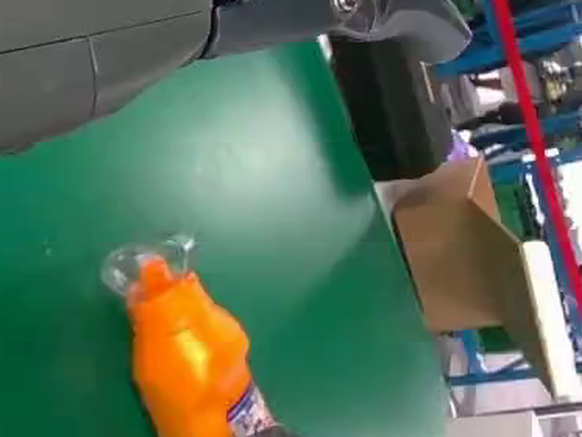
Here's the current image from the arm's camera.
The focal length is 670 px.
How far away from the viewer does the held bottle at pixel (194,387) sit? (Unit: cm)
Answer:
Approximately 42.5 centimetres
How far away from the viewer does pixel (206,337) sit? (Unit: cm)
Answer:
Approximately 43.3 centimetres
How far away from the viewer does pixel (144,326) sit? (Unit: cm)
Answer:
Approximately 42.5 centimetres
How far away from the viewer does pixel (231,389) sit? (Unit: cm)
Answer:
Approximately 44.0 centimetres
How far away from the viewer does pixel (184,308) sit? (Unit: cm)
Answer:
Approximately 42.7 centimetres
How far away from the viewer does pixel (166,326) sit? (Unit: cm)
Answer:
Approximately 42.2 centimetres
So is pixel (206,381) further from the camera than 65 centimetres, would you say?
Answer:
No
